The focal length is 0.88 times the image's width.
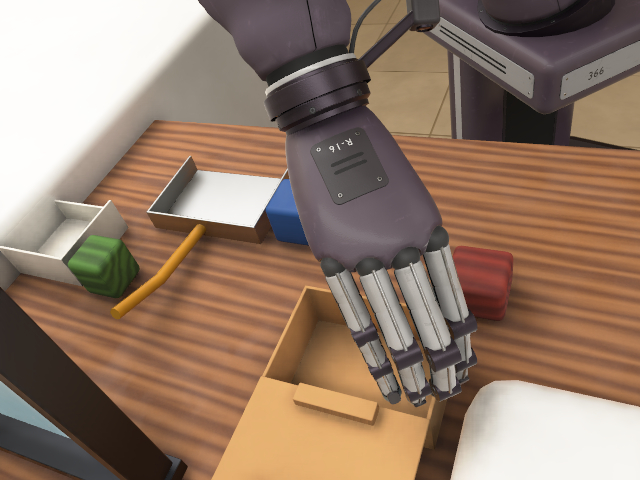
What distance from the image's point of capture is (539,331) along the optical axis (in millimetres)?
464

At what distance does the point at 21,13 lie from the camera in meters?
1.069

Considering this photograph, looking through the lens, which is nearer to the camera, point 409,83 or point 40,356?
point 40,356

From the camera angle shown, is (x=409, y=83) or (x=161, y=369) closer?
(x=161, y=369)

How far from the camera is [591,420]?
0.340 m

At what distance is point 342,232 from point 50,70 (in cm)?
74.1

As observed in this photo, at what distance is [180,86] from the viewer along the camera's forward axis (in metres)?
0.863

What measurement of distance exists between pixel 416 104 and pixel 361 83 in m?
1.798

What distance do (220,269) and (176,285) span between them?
0.157 feet

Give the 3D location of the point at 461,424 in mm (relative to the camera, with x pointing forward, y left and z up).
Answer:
(425, -106, -138)

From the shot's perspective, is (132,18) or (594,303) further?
(132,18)

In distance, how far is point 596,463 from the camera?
323 mm

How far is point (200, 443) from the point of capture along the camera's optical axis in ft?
1.504

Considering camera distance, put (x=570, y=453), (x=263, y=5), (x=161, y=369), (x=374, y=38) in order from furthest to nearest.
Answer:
(x=374, y=38) > (x=161, y=369) > (x=570, y=453) > (x=263, y=5)

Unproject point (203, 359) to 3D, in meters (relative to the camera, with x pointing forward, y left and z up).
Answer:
(0.514, 0.106, -0.108)

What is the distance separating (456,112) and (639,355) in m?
0.792

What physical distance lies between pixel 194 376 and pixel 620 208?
0.424 m

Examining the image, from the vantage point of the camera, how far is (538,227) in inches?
21.21

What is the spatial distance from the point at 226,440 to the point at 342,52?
0.311m

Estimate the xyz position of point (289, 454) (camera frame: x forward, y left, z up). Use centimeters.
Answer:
(38.3, 2.1, -14.5)

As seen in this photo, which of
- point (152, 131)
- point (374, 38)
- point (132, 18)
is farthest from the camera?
point (374, 38)

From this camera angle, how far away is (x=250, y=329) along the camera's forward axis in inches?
20.72

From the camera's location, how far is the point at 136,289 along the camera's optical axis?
0.593 meters
